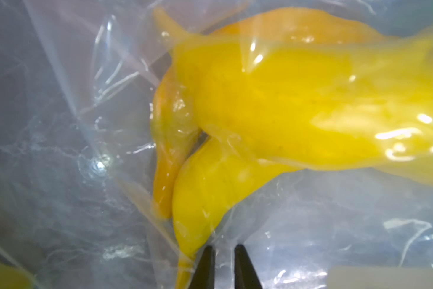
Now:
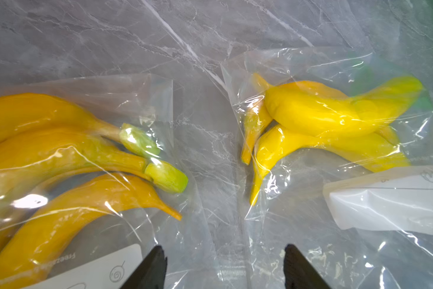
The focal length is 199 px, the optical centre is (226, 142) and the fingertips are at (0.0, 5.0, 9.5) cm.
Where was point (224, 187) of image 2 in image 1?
[137, 270]
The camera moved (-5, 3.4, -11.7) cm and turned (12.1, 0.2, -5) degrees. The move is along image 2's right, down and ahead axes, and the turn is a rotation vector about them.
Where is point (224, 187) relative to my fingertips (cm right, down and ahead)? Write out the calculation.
In image 1: (137, 270)
Lens distortion: small
Without the rotation = (137, 270) rotated by (-12.1, -0.2, 5) degrees = (105, 330)
Parallax in y = 330 - 187 = 143 px
Pixels from centre = 330 - 142 = 188 px
Depth = (focal length · move down - pixels from centre · move ahead) / parallax = (199 · 3.4 - 188 · (-11.7)) / 143 = (676.6 - (-2199.6)) / 143 = 2876.2 / 143 = 20.1 cm
Right of the camera ≈ -0.2 cm
Down from the camera ≈ 4.2 cm
Offset = (right, down, depth) - fingertips = (-0.2, 4.2, 20.1) - (0.0, 5.0, 9.5) = (-0.2, -0.8, 10.6) cm
Would the fingertips close on that exact spot? no
